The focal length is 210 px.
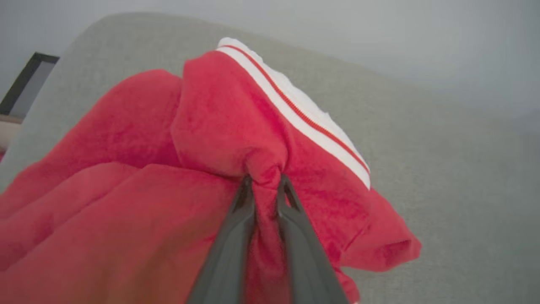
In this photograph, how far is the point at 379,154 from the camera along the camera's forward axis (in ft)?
0.727

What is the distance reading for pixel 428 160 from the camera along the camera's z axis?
0.766ft

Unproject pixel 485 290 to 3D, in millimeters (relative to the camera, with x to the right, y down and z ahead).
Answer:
(212, 141, 183)

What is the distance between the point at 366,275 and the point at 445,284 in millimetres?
83

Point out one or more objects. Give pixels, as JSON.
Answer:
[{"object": "garment", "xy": [202, 126]}]

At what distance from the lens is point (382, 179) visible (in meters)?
0.209

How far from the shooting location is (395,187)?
208mm

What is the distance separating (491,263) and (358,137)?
187 millimetres

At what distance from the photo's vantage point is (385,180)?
0.686 ft

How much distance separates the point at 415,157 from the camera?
0.230 metres

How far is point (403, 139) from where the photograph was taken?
0.238 metres

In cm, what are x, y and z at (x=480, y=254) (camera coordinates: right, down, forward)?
(21.7, 11.1, 19.7)

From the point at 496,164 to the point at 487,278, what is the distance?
0.155m

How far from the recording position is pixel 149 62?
21.3cm
